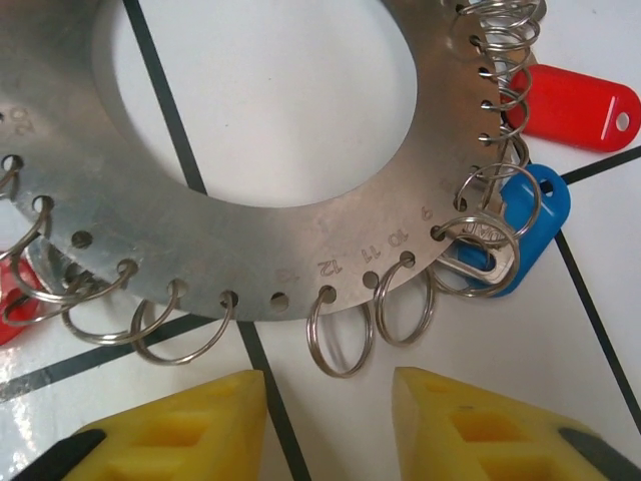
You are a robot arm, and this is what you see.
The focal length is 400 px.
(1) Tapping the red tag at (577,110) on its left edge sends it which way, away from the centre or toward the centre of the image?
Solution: away from the centre
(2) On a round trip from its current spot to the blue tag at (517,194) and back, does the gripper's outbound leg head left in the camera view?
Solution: no
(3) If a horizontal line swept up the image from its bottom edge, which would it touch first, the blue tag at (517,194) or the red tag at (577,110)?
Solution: the blue tag
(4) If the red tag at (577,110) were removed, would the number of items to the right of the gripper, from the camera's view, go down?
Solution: yes
